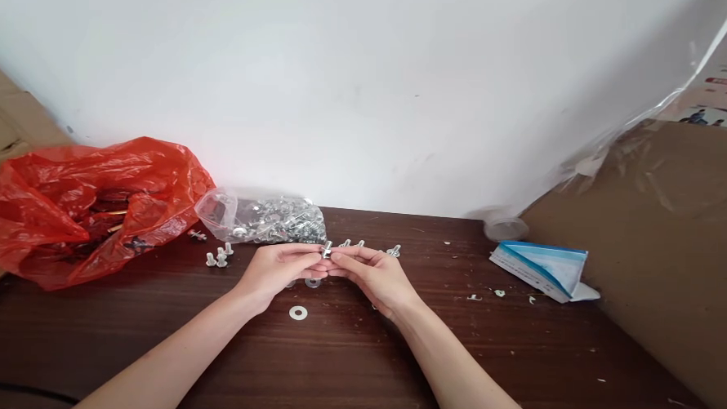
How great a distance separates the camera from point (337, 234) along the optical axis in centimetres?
44.9

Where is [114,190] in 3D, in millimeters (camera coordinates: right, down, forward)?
(-434, -37, 383)

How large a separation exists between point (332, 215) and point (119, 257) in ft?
1.10

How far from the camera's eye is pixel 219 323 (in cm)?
19.8

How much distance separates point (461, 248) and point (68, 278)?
1.877 feet

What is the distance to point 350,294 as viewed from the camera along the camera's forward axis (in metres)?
0.34

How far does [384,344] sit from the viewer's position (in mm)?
289

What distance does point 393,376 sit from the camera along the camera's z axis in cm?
26.1

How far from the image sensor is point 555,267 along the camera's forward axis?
45.6cm

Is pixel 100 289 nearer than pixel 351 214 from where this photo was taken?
Yes

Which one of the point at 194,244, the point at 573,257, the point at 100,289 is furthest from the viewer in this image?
the point at 573,257

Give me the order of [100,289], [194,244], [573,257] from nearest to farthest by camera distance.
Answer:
[100,289], [194,244], [573,257]

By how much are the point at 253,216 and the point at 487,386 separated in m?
0.39

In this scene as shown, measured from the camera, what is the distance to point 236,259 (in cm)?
33.4

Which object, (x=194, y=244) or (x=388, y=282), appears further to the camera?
(x=194, y=244)

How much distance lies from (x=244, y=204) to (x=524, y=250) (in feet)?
1.50

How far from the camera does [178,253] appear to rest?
316mm

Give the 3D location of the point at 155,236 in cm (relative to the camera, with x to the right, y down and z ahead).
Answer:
(-26.8, 5.3, 28.7)

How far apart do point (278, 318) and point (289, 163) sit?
38.4 centimetres

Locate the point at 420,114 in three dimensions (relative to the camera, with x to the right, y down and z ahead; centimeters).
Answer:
(8.2, -18.6, 46.7)

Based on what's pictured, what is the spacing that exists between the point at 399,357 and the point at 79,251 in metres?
0.44

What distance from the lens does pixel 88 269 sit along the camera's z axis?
231 millimetres
